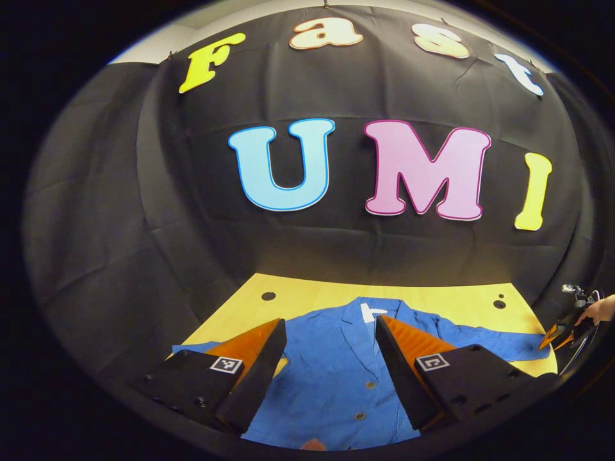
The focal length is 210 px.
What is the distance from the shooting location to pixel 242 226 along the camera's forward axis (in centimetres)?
71.6

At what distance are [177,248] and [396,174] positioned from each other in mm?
874

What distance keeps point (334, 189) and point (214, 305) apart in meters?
0.833

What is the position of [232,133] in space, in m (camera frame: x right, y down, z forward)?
(-0.241, -0.341, 0.543)

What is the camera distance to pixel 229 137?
0.552m

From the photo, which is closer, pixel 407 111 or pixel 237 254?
pixel 407 111

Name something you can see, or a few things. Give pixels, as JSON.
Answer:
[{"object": "black cloth wall", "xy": [110, 242]}]

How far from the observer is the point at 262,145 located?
1.758ft

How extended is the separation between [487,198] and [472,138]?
0.595 ft

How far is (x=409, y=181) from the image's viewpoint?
46.2 cm

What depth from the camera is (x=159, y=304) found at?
0.639m

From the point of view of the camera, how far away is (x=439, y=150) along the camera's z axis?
1.291 ft

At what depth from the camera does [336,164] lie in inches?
20.37

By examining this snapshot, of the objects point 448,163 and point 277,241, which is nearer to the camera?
point 448,163

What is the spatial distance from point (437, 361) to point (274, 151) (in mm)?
600

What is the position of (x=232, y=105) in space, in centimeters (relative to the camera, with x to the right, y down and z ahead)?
(-24.4, -43.6, 49.3)

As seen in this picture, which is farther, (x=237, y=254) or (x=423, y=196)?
(x=237, y=254)

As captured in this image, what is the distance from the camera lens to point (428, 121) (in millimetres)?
375
